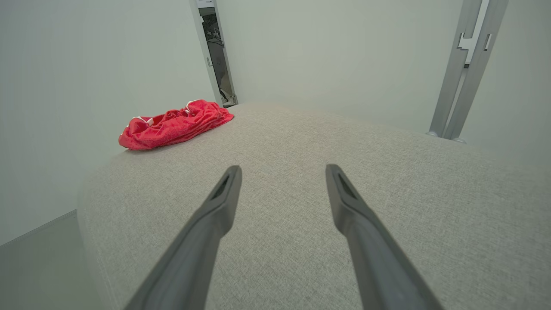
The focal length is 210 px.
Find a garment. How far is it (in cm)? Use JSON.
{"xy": [165, 129], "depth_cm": 42.5}
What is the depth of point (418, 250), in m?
0.19
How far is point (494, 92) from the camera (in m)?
0.48
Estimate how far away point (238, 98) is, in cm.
124.4
